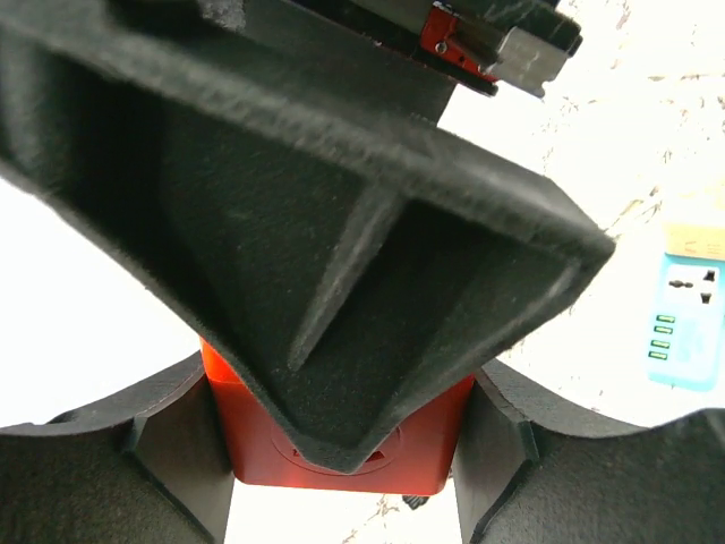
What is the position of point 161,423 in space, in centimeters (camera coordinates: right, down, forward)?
(-3.6, 2.5, 7.7)

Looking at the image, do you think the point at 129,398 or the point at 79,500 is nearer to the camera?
the point at 79,500

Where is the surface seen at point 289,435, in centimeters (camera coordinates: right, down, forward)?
(-1.5, 3.1, 8.7)

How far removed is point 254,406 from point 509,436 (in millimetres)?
58

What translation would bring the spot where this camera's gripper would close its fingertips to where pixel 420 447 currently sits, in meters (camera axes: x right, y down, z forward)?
(0.020, 0.024, -0.038)

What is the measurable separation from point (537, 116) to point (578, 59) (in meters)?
0.088

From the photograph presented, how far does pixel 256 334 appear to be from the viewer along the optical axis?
6.9cm

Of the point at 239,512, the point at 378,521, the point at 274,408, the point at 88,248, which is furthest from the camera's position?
the point at 239,512

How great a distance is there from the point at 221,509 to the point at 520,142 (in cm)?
55.7

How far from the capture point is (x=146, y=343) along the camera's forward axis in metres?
0.601

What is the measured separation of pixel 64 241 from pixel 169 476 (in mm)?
543

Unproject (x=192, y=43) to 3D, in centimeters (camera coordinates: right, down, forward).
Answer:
(-1.6, -2.1, 4.0)

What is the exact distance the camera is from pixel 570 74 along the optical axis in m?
0.557

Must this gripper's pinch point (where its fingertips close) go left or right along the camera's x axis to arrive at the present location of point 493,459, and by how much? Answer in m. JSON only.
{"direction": "right", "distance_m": 0.030}

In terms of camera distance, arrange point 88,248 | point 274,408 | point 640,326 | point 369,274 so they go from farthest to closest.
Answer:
1. point 88,248
2. point 640,326
3. point 274,408
4. point 369,274

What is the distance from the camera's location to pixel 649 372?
0.366 meters

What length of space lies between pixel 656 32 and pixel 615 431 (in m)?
0.619

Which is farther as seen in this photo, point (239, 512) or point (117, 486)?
point (239, 512)

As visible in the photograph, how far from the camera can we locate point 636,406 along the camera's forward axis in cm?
37.2

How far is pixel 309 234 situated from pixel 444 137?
2.0 centimetres

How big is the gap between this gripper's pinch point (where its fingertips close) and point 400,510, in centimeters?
38.4

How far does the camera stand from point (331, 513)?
507mm

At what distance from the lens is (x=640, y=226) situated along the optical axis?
0.429 meters

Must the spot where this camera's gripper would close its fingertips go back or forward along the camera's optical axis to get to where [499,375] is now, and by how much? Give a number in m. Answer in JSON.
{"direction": "back", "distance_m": 0.052}

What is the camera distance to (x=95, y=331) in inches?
21.68

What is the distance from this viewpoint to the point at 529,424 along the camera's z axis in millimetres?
68

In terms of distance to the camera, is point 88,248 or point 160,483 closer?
point 160,483
